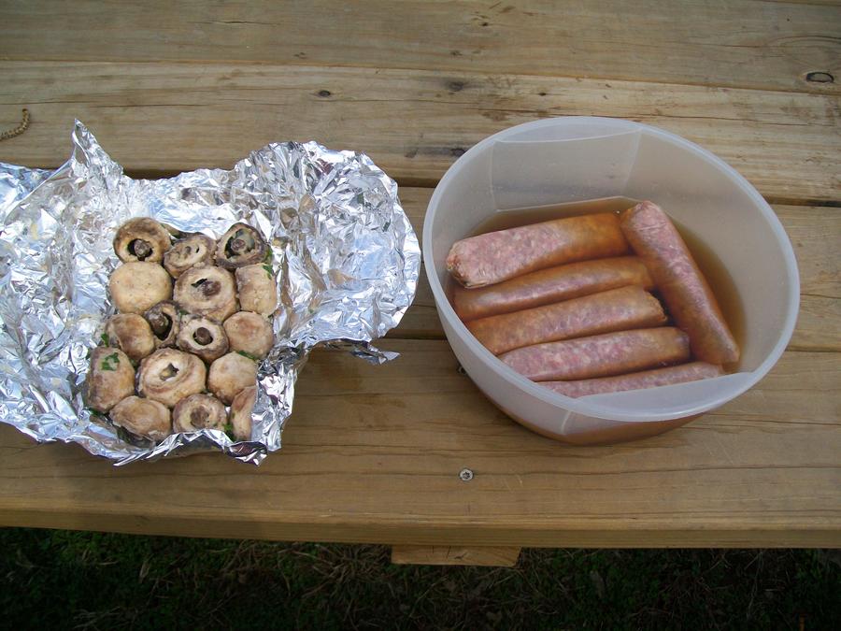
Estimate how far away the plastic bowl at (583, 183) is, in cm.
59.8
